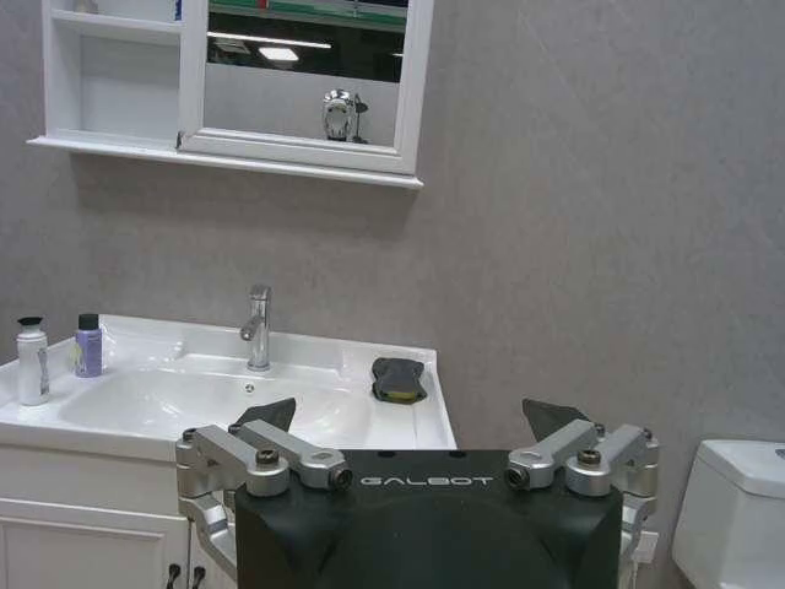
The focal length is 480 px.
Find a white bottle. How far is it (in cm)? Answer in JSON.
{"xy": [31, 342], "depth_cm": 76.2}
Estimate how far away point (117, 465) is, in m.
0.686
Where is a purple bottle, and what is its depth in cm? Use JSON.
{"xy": [88, 334], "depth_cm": 89.6}
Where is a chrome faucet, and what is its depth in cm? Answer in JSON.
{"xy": [254, 331], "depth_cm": 95.2}
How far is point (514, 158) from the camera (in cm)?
100.4
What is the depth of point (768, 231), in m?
1.006
